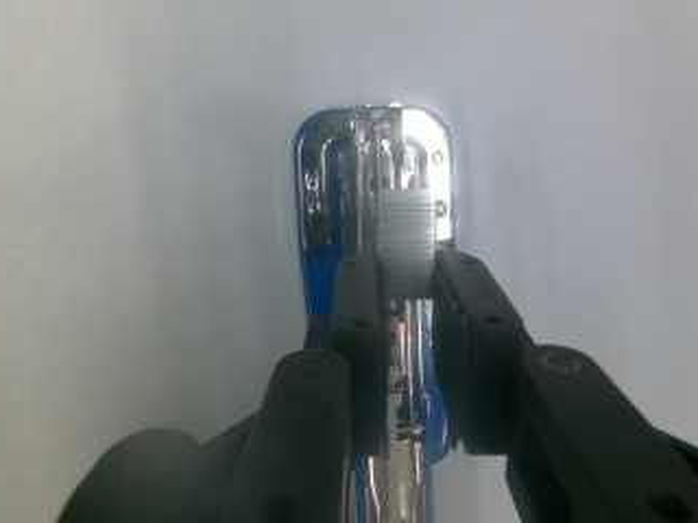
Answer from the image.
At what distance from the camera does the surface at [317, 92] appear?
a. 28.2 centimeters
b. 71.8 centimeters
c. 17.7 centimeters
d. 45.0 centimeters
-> c. 17.7 centimeters
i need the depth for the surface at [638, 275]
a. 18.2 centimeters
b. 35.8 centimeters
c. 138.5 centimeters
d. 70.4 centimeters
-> a. 18.2 centimeters
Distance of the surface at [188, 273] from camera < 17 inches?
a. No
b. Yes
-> b. Yes
